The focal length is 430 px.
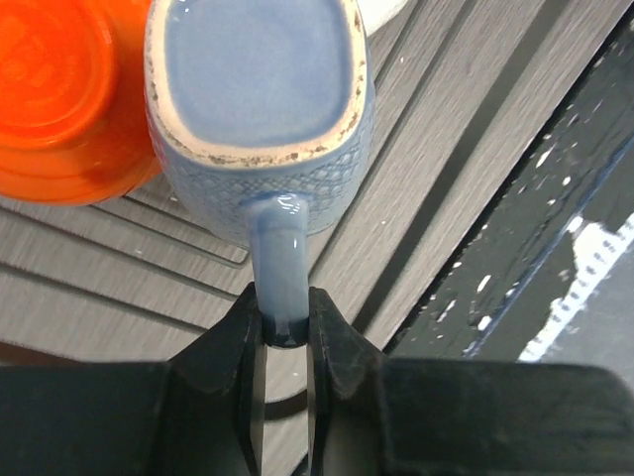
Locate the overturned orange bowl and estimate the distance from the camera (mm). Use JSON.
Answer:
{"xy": [12, 89], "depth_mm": 116}

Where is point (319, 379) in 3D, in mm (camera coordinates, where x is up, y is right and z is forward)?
(-24, 0, 74)

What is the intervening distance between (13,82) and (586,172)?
1.088 ft

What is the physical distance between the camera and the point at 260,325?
0.340 feet

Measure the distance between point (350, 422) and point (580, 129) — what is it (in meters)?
0.31

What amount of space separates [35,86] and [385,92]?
0.17 meters

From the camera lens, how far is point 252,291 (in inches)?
5.11

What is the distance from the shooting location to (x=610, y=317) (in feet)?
1.20

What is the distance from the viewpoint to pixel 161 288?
23.5 cm

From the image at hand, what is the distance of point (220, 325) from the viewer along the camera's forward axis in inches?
3.92

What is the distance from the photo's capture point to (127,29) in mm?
121

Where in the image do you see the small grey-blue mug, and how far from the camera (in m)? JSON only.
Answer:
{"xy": [260, 89], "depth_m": 0.080}

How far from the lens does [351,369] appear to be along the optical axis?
0.08m

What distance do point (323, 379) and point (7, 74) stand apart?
0.396 feet

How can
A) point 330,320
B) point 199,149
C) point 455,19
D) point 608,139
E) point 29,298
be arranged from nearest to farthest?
point 199,149 → point 330,320 → point 29,298 → point 455,19 → point 608,139

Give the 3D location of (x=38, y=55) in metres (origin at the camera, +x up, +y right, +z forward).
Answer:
(0.052, -0.079, 0.116)

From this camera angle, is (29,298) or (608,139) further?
(608,139)

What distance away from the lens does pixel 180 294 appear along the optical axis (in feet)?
0.79

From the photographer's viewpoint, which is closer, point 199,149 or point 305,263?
point 199,149
